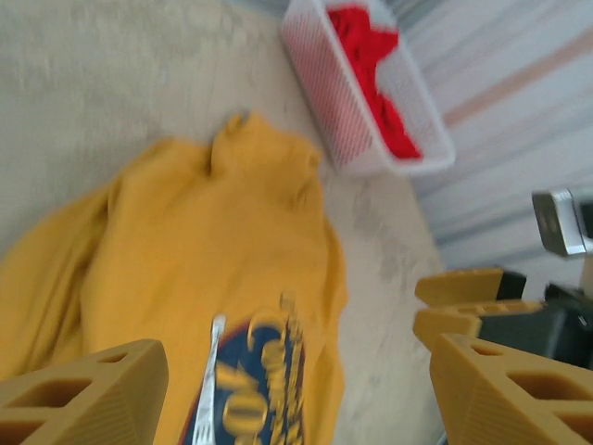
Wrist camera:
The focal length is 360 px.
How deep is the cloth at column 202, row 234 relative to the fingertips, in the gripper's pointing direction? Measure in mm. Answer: Approx. 192 mm
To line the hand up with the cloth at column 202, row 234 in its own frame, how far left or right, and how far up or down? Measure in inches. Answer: Left 3.0 in, down 2.7 in
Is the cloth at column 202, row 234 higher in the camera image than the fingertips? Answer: Yes
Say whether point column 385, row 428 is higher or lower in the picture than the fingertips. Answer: Lower
